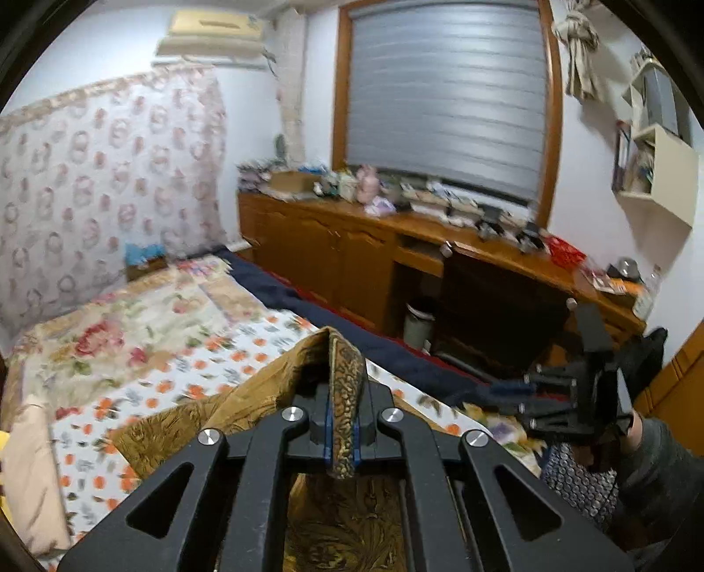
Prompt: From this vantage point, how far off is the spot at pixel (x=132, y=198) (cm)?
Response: 142.0

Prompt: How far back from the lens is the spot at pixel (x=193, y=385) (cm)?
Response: 35.6

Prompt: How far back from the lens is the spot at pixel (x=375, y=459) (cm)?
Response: 6.4

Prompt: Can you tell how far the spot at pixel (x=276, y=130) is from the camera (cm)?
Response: 213.4

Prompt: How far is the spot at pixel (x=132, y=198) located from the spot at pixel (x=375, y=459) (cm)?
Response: 218.9

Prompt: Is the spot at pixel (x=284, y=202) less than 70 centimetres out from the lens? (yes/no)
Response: No.

